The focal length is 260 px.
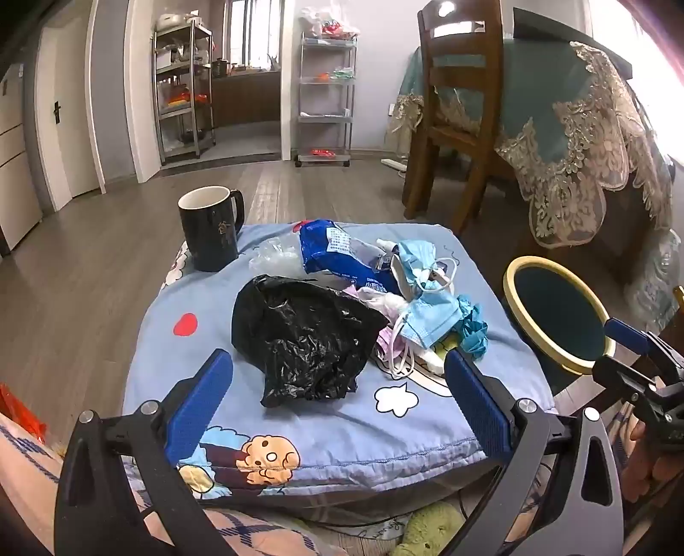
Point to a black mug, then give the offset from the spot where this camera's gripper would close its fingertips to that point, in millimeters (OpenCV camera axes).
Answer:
(212, 231), offset (-177, -103, 204)

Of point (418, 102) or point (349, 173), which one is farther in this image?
point (349, 173)

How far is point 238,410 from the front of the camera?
220mm

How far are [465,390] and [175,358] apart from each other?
0.294 m

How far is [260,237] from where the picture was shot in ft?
1.429

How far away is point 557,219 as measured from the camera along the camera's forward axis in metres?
0.389

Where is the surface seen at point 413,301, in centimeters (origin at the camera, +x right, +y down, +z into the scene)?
(8.4, 2.4, 29.0)

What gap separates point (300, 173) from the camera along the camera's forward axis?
1421mm

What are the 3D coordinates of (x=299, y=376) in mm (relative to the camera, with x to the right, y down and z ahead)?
(-34, 82, 215)

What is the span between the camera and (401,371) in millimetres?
273

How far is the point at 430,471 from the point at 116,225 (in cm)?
156.0

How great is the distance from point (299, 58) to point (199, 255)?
1.512m

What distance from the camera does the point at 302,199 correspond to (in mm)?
1143

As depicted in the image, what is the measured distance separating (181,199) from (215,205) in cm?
6.7

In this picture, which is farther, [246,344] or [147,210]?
[147,210]

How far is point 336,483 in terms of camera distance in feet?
0.587

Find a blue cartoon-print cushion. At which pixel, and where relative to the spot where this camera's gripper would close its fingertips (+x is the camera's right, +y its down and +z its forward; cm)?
(265,428), offset (-6.7, 10.1, 7.7)

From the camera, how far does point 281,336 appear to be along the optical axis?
0.230 metres

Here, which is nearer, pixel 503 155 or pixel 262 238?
pixel 262 238

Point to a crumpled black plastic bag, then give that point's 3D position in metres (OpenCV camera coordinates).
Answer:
[299, 338], at (-0.035, 0.051, 0.228)

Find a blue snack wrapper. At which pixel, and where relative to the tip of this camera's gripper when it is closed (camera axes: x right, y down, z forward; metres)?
(338, 257), offset (0.000, -0.061, 0.164)
